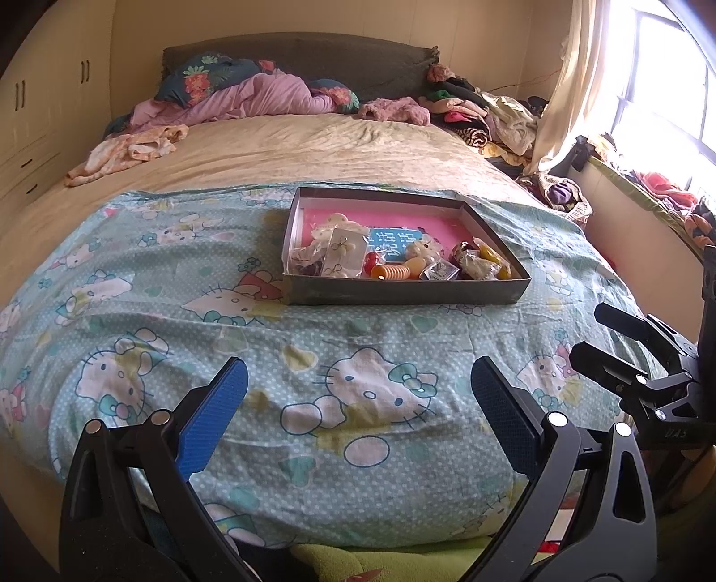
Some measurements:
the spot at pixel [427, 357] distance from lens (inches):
10.1
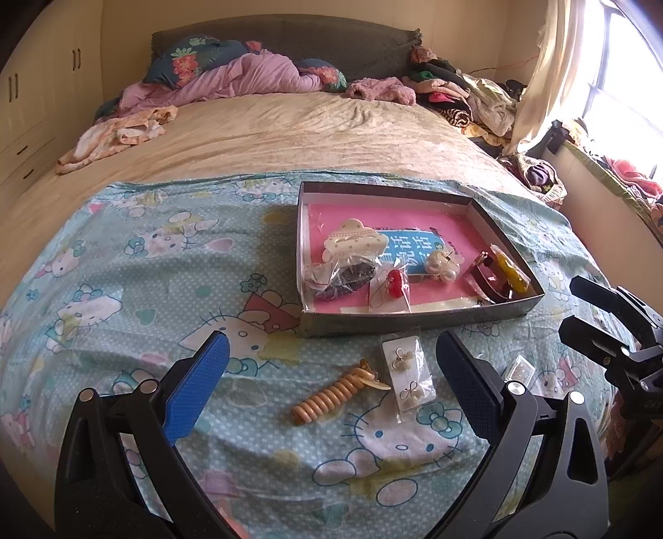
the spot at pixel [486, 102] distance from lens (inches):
49.4
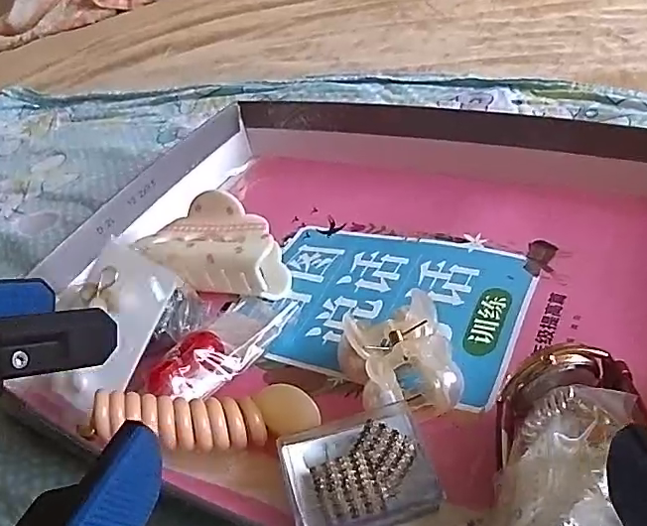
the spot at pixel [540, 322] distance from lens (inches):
8.7
